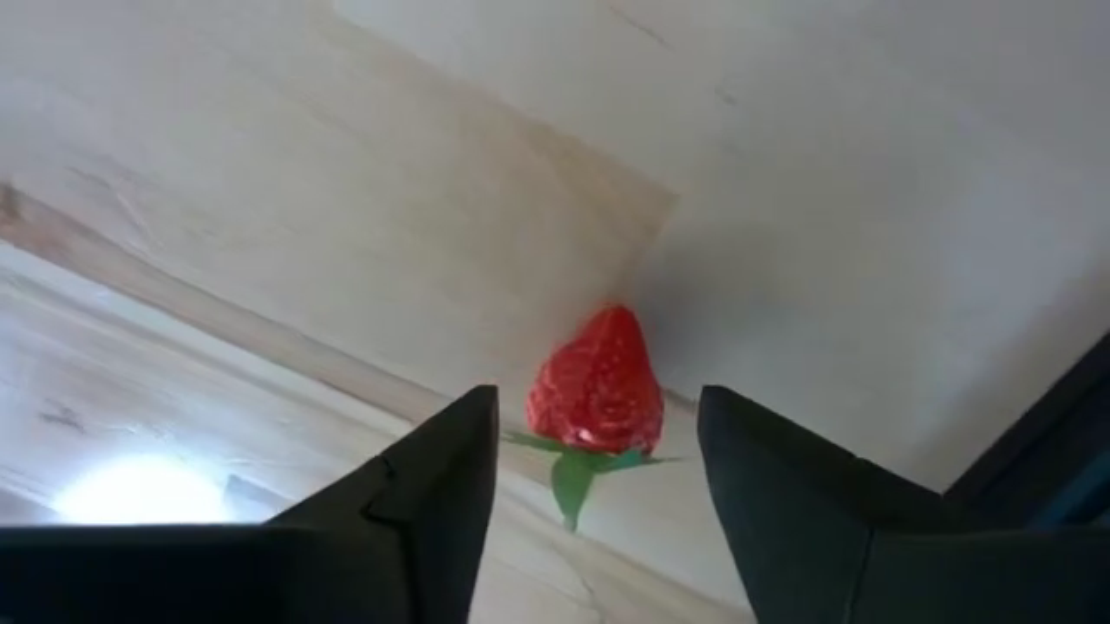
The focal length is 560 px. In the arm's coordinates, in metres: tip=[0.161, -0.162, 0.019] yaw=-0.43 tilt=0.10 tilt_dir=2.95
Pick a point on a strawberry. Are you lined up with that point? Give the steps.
Strawberry: pixel (597, 382)
Going straight down, the gripper lands at: (611, 387)
Gap right in the image ≈ -0.004 m
Gap up in the image ≈ 0.001 m
Image right, in the arm's axes = (cos(yaw), sin(yaw)) = (cos(-0.43), sin(-0.43)) = (0.909, -0.417)
Image up, in the arm's axes = (-sin(yaw), cos(yaw)) = (0.417, 0.909)
Move = gap right × image right + gap up × image up = -0.004 × (0.909, -0.417) + 0.001 × (0.417, 0.909) = (-0.003, 0.003) m
Goal = tip + move = (0.161, -0.162) + (-0.003, 0.003) = (0.158, -0.159) m
Length of the move = √((-0.003)² + 0.003²) = 0.004 m
Lined up (within 0.02 m)? 0.004 < 0.02, so yes
